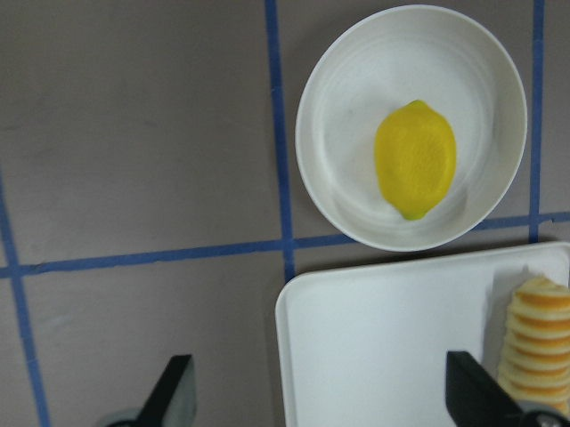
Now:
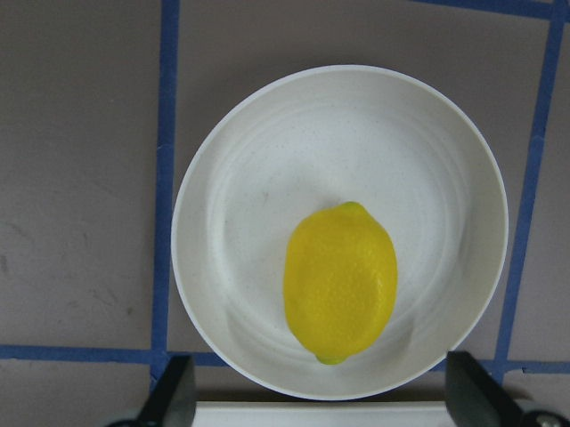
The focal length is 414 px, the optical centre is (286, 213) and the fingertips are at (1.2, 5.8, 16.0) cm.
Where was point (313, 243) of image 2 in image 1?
[397, 128]
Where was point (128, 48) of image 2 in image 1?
[244, 22]
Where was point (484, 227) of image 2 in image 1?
[509, 111]
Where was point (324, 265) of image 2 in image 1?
[408, 139]
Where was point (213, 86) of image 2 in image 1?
[305, 40]
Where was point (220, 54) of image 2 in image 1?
[307, 16]
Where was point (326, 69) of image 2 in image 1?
[385, 12]
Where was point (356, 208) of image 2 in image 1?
[420, 103]
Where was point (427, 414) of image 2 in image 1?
[486, 258]
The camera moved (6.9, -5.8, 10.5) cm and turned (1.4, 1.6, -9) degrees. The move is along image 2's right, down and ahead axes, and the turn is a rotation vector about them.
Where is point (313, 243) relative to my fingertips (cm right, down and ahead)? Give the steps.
In image 1: (397, 128)
Lens distortion: small
Corrected for the turn = (397, 128) rotated by (-1.4, -1.6, 9) degrees = (395, 156)
Shift in y = 156 - 243 = -87 px
Pixels from centre = 156 - 213 = -57 px
Depth = (focal length * move down - pixels from centre * move ahead) / shift = (414 * (-5.8) - (-57) * 10.5) / (-87) = (-2401.2 - (-598.5)) / (-87) = -1802.7 / (-87) = 20.7 cm
Right of the camera = (x - centre x) * depth / focal length = (313 - 286) * 20.7 / 414 = 1.3 cm
Down from the camera = (y - centre y) * depth / focal length = (243 - 213) * 20.7 / 414 = 1.5 cm
Offset = (right, down, depth) - fingertips = (1.3, 1.5, 20.7) - (1.2, 5.8, 16.0) = (0.1, -4.3, 4.7) cm
Between the fingers? no
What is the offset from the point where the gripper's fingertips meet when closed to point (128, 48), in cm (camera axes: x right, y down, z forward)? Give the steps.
In image 1: (244, 22)
Lens distortion: small
Corrected for the turn = (244, 22) rotated by (-1.4, -1.6, 9) degrees = (262, 29)
Shift in x = 262 - 128 = 134 px
Pixels from centre = 262 - 286 = -24 px
Depth = (focal length * move right - pixels from centre * move ahead) / shift = (414 * 6.9 - (-24) * 10.5) / 134 = (2856.6 - (-252)) / 134 = 3108.6 / 134 = 23.2 cm
Right of the camera = (x - centre x) * depth / focal length = (128 - 286) * 23.2 / 414 = -8.9 cm
Down from the camera = (y - centre y) * depth / focal length = (48 - 213) * 23.2 / 414 = -9.2 cm
Offset = (right, down, depth) - fingertips = (-8.9, -9.2, 23.2) - (1.2, 5.8, 16.0) = (-10.1, -15.0, 7.2) cm
Between the fingers? no
